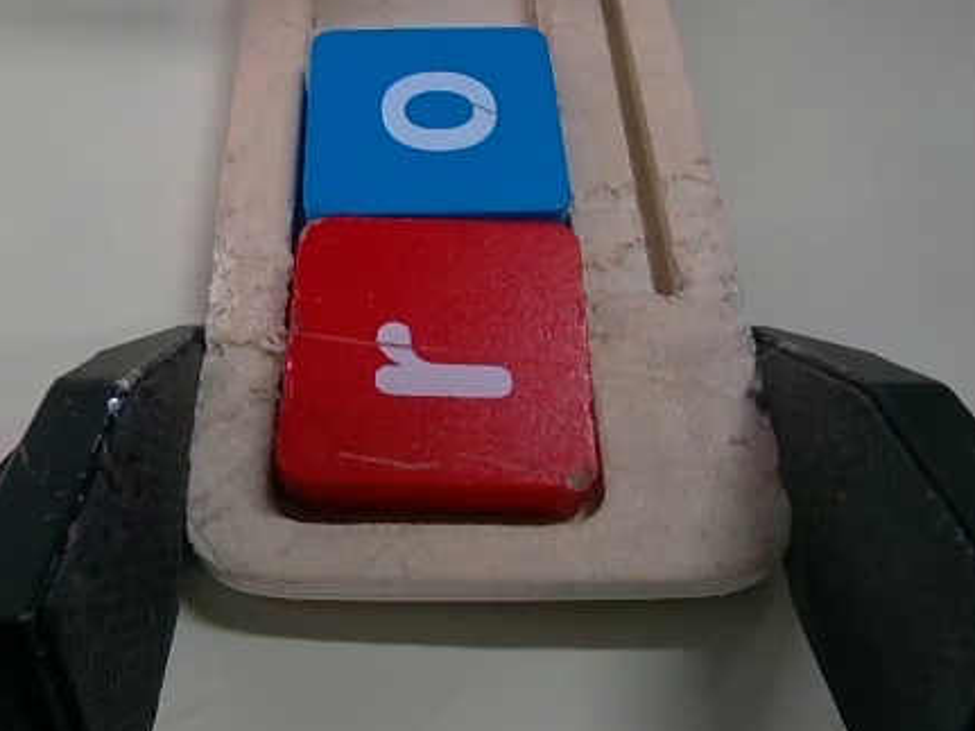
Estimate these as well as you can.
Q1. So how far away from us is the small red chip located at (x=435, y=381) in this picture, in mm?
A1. 89

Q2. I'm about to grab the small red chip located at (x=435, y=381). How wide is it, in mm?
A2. 30

